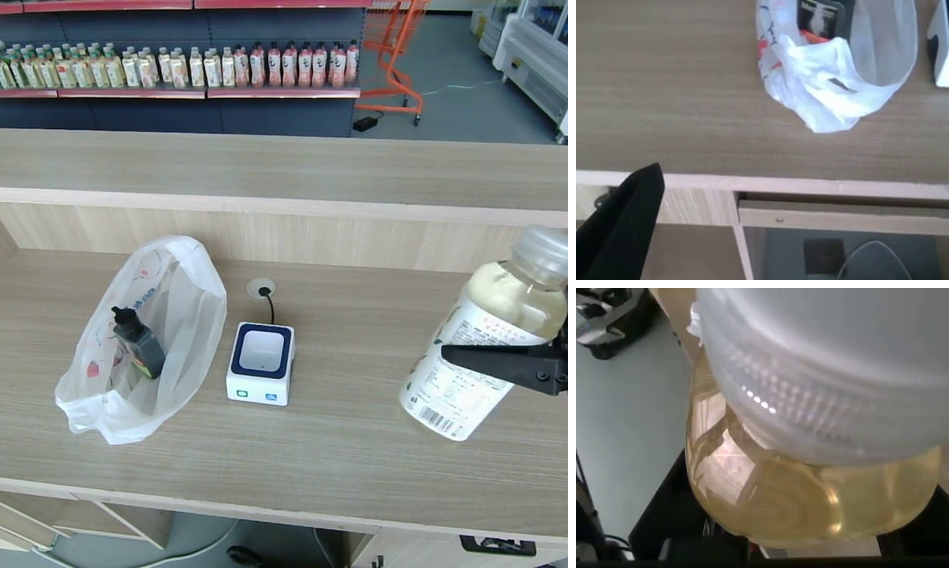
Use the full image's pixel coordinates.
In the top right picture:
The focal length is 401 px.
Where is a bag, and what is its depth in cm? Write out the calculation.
Position in the image: (875, 64)
Endpoints: (758, 49), (917, 49)
Size in the image = 917 - 758 = 159 px
True size ≈ 19.7 cm
Depth = focal length * true size / size in the image = 401 * 19.7 / 159 = 49.7 cm
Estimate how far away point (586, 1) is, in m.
0.613
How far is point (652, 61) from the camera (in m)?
0.538
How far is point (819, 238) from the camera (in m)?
1.181
